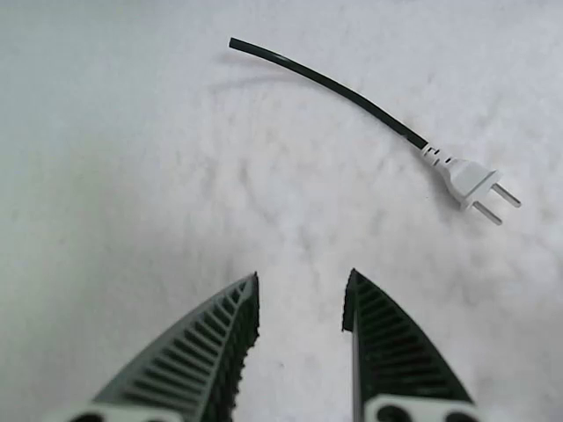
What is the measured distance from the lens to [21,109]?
259mm

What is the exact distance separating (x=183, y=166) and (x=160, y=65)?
0.074m

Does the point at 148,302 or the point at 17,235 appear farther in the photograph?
the point at 17,235

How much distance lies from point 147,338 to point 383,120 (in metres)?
0.170

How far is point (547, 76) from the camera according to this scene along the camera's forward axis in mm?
215

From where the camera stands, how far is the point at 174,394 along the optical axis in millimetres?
80

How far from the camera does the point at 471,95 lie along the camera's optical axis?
21.8 cm

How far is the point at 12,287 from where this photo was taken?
22.2 cm

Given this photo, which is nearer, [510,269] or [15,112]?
[510,269]

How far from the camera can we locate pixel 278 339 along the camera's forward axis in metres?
0.194

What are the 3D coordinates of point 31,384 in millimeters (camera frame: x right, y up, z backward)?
(-130, -89, -205)

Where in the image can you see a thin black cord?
[335,84]

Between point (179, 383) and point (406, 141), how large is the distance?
17.6 centimetres

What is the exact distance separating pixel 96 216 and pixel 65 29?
144mm

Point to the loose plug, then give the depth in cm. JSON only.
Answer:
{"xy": [465, 181], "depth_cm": 19.4}

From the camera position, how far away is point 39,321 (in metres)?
0.214

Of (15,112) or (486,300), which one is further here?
(15,112)

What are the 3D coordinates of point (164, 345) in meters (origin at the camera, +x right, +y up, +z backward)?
(-0.027, -0.031, -0.092)

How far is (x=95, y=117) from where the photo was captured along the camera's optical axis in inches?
9.81
